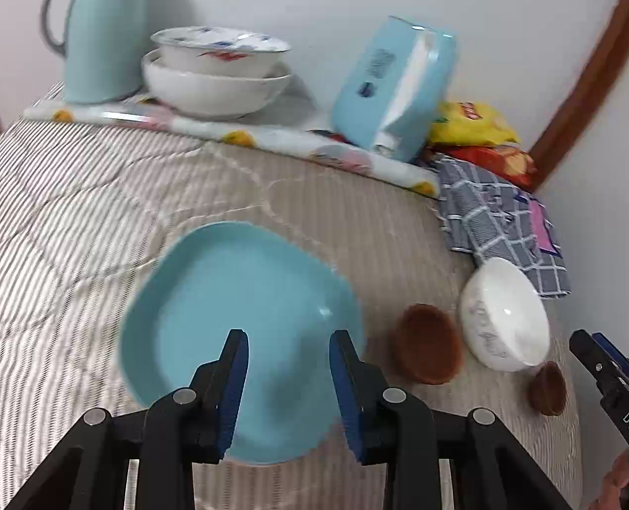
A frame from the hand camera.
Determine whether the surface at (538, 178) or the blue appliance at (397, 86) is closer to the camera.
the blue appliance at (397, 86)
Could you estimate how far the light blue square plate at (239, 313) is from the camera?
approx. 20.1cm
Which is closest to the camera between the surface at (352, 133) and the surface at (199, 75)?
the surface at (199, 75)
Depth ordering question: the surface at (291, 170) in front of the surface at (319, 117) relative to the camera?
yes
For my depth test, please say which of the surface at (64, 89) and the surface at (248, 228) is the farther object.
the surface at (64, 89)
